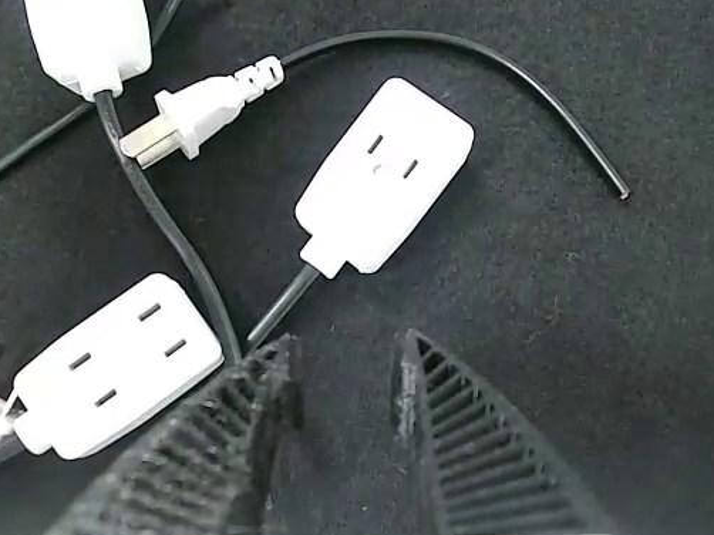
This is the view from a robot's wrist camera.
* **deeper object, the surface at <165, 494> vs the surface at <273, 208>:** The surface at <273, 208>
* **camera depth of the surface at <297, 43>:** 0.21 m
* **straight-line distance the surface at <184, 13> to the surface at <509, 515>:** 0.18 m
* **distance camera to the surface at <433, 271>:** 0.19 m
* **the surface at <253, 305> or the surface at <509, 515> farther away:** The surface at <253, 305>
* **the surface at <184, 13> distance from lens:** 0.21 m
